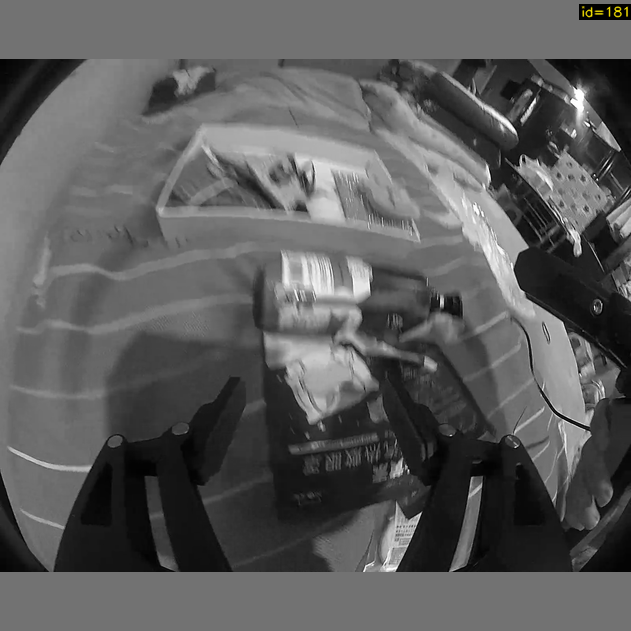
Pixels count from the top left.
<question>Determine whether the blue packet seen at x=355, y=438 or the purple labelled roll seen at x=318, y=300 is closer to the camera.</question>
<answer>Depth-wise, of the blue packet seen at x=355, y=438 and the purple labelled roll seen at x=318, y=300, the nearer is the blue packet.</answer>
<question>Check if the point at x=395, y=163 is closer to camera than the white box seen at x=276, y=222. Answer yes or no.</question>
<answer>no</answer>
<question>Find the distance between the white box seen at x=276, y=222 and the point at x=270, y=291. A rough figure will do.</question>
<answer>A straight line from the white box seen at x=276, y=222 to the point at x=270, y=291 would be 0.08 m long.</answer>
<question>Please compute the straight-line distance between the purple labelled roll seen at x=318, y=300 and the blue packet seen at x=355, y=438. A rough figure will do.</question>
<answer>The distance separating the purple labelled roll seen at x=318, y=300 and the blue packet seen at x=355, y=438 is roughly 0.09 m.</answer>
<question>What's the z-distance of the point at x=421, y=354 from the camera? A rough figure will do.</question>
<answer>The distance from the camera to the point at x=421, y=354 is 0.19 m.</answer>
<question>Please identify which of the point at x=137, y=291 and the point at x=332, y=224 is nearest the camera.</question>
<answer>Measured from the camera, the closer of the point at x=137, y=291 and the point at x=332, y=224 is the point at x=137, y=291.</answer>
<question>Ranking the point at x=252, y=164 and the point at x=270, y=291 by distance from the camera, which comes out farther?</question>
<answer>From the camera's viewpoint, the farther of the point at x=252, y=164 and the point at x=270, y=291 is the point at x=252, y=164.</answer>
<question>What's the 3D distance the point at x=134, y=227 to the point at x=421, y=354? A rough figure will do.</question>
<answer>Going straight from the point at x=134, y=227 to the point at x=421, y=354 covers 0.27 m.</answer>
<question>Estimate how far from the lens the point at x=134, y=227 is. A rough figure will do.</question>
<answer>The photo places the point at x=134, y=227 at a depth of 0.16 m.</answer>
